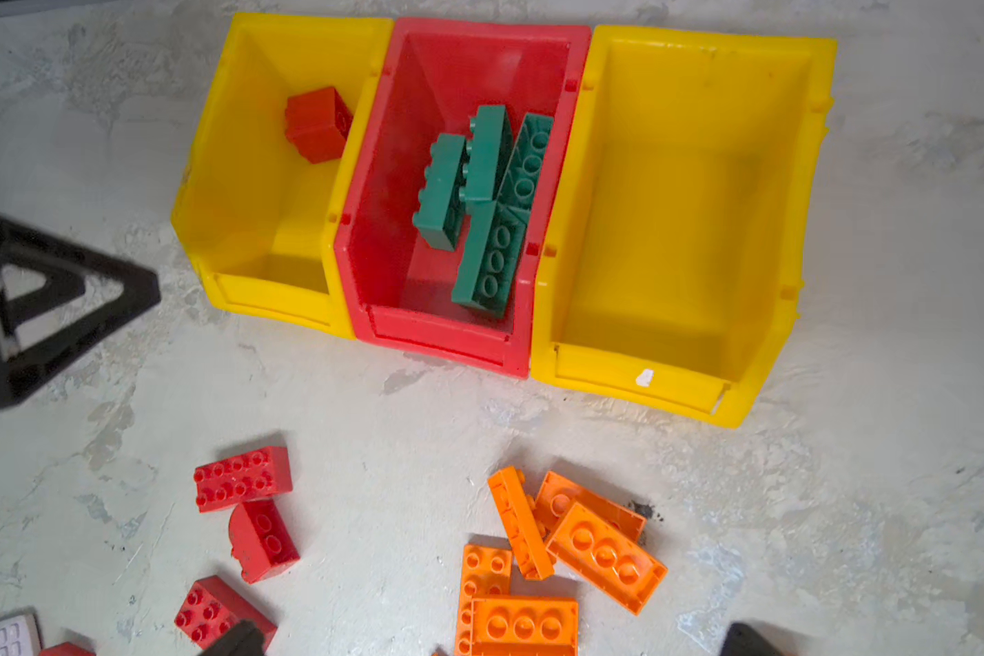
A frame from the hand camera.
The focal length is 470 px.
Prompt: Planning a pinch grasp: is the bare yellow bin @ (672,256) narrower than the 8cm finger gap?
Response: no

